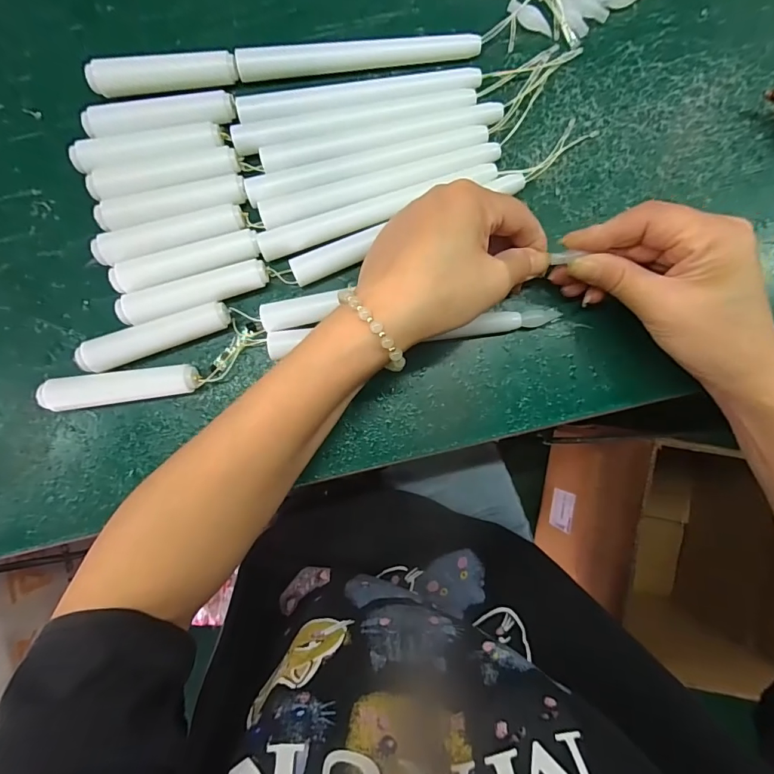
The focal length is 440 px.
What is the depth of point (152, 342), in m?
0.257
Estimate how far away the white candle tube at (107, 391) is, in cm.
26.4
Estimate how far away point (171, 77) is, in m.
0.260
